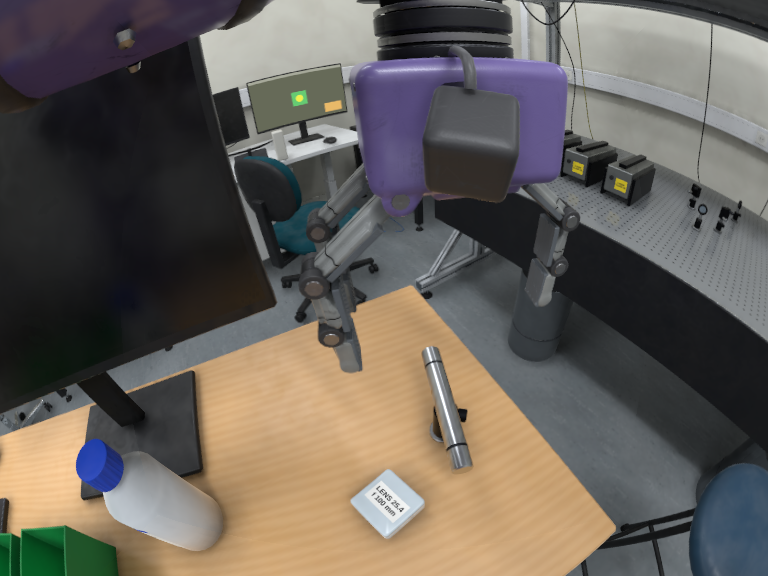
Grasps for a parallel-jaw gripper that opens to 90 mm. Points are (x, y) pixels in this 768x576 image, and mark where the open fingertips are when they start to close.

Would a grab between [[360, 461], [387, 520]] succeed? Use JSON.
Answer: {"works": false, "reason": "finger_hits_object"}

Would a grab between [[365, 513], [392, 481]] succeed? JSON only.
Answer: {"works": false, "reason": "too_narrow"}

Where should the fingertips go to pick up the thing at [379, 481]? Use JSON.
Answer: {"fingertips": [[360, 529], [415, 481]]}

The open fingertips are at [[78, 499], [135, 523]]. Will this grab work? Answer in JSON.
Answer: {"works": false, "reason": "slips"}

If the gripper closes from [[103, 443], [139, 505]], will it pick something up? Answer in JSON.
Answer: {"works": true}

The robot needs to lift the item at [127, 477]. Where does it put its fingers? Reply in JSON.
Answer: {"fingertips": [[100, 515], [139, 444]]}

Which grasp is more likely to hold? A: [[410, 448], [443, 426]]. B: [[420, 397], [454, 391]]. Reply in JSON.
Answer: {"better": "B", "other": "finger_hits_object"}

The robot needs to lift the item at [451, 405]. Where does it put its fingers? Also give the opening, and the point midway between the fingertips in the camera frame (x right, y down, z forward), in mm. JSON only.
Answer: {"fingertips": [[415, 412], [468, 411]], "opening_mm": 55, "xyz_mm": [60, 127, 322]}

